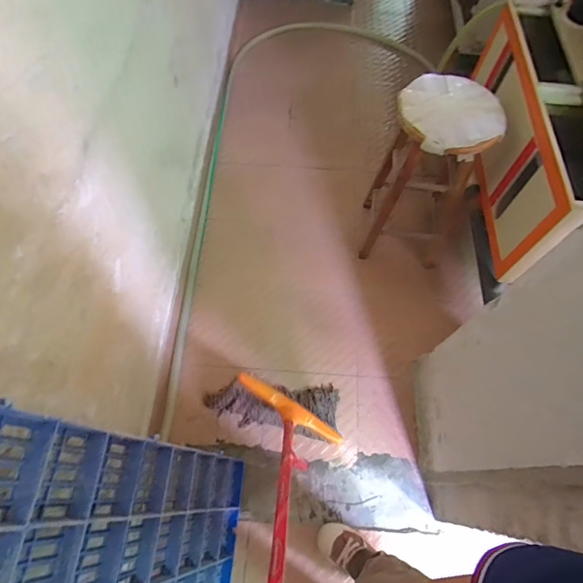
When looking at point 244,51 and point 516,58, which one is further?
point 244,51

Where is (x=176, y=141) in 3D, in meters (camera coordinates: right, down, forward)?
(-0.382, -0.499, 1.312)

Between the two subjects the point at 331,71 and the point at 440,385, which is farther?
the point at 331,71

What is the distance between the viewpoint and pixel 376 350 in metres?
1.386

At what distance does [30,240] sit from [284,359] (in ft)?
3.103

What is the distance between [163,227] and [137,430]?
60.6 centimetres

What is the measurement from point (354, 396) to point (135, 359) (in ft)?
2.269

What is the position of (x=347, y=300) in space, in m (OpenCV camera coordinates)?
(0.208, 0.033, 1.462)

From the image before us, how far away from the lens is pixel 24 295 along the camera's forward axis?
60.4 cm

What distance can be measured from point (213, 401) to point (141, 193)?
0.657m

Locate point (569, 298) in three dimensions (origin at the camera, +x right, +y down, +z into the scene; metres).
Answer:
(0.454, 0.011, 0.645)

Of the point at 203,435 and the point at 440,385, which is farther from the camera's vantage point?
the point at 203,435

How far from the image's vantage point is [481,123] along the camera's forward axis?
106.1 cm

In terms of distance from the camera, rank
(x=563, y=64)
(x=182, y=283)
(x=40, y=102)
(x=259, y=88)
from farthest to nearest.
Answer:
(x=259, y=88) → (x=182, y=283) → (x=563, y=64) → (x=40, y=102)

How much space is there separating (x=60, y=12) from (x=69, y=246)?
0.380 meters

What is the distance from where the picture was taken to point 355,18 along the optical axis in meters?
2.168

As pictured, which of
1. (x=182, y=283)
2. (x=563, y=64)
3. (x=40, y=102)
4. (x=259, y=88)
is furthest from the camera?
(x=259, y=88)

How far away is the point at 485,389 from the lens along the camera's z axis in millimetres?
928

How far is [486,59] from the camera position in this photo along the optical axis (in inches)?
48.97

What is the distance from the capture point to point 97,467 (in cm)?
60.4

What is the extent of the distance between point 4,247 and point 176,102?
913 mm

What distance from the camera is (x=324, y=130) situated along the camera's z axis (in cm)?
185.6

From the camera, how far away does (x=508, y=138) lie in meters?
1.090
